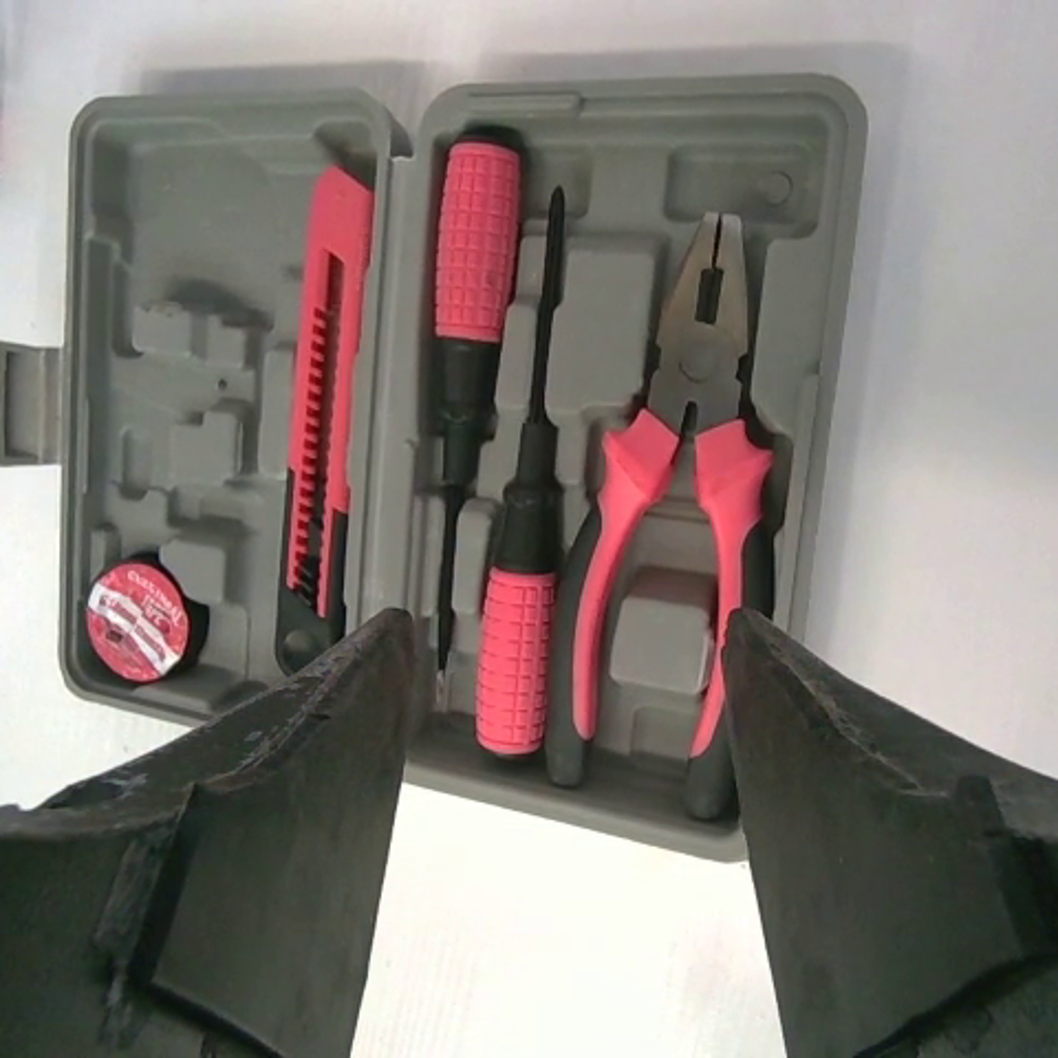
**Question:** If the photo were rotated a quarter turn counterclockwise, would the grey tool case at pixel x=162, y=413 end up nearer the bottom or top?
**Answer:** bottom

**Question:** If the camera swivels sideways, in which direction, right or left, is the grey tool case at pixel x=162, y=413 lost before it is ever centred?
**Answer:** right

